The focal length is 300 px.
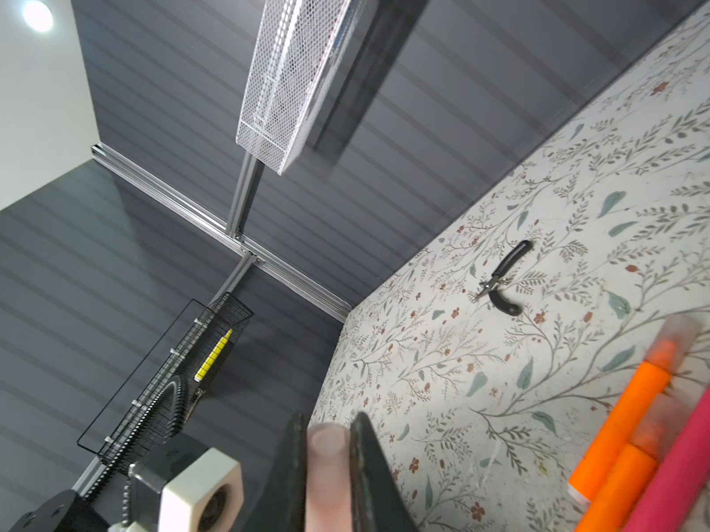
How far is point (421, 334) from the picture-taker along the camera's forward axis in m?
0.521

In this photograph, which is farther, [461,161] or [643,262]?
[461,161]

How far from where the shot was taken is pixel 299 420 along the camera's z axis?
84 millimetres

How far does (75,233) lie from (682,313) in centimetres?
110.9

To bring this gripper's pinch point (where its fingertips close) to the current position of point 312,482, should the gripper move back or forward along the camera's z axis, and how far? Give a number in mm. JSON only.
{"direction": "back", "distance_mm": 28}

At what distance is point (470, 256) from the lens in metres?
0.514

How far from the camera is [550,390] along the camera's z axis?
27.8 cm

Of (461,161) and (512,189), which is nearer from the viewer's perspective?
(512,189)

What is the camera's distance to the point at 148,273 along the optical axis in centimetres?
78.4

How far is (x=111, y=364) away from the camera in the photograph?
0.654m

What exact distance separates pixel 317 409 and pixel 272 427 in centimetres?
12.7

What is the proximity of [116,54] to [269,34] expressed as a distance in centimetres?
46.9

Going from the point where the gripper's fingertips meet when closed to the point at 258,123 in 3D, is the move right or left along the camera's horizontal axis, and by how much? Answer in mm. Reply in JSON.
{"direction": "left", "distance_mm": 173}

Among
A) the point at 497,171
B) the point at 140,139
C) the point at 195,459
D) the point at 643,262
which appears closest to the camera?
the point at 195,459

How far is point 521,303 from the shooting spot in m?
0.364

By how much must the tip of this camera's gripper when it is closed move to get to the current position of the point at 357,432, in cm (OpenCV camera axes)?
(0.9, -0.9, -1.8)

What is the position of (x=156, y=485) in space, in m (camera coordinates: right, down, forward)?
(-0.092, 0.095, 0.133)

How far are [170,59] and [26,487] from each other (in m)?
0.849

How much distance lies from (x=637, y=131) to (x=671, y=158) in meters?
0.069

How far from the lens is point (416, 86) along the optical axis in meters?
0.534

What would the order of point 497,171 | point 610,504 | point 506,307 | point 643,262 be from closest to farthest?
1. point 610,504
2. point 643,262
3. point 506,307
4. point 497,171

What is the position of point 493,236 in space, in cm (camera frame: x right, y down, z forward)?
(21.4, -4.5, 48.7)

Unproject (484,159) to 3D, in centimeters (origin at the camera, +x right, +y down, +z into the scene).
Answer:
(24.3, -19.0, 58.6)

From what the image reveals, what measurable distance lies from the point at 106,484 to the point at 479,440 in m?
0.721

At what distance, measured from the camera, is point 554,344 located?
298 mm

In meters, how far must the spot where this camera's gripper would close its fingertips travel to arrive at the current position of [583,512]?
0.226

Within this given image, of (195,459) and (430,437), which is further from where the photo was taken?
(430,437)
